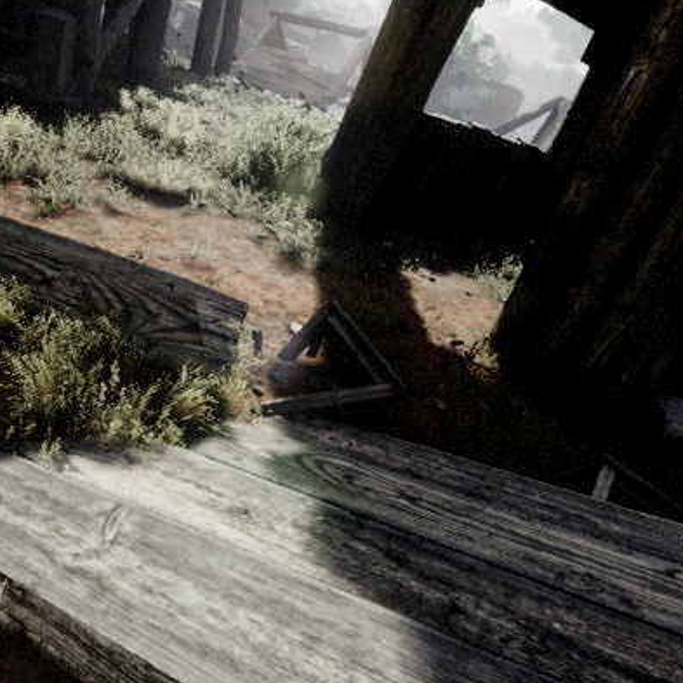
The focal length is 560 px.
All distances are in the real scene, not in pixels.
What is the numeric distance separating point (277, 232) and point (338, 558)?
10.4 ft

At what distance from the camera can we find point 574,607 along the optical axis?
1.33 m

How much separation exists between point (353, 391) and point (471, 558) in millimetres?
1069

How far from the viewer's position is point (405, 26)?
4.53 metres

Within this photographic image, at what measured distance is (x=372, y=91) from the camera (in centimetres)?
481

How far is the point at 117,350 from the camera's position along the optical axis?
2.16 metres

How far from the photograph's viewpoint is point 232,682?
952mm

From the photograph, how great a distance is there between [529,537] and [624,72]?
2.75 m

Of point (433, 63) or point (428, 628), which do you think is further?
point (433, 63)

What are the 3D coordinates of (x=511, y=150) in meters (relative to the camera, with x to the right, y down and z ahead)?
(1.97, -2.27, 6.46)

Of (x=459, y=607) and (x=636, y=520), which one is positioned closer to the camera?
(x=459, y=607)

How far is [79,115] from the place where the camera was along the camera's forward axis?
15.9 feet

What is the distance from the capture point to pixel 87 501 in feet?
4.72

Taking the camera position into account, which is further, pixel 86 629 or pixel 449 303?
pixel 449 303

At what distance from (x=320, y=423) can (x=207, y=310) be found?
658 mm

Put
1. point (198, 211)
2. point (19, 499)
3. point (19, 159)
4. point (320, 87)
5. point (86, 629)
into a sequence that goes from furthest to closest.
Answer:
1. point (320, 87)
2. point (198, 211)
3. point (19, 159)
4. point (19, 499)
5. point (86, 629)

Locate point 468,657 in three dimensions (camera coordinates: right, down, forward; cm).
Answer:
(21, 53, 108)

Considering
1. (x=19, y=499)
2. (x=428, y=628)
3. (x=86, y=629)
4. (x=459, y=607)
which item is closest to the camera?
(x=86, y=629)

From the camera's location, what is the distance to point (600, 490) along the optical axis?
90.6 inches

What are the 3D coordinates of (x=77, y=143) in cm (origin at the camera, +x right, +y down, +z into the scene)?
(-214, -160, 412)

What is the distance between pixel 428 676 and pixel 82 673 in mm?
593

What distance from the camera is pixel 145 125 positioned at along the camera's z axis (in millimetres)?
5353

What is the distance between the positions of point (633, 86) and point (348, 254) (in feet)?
7.35
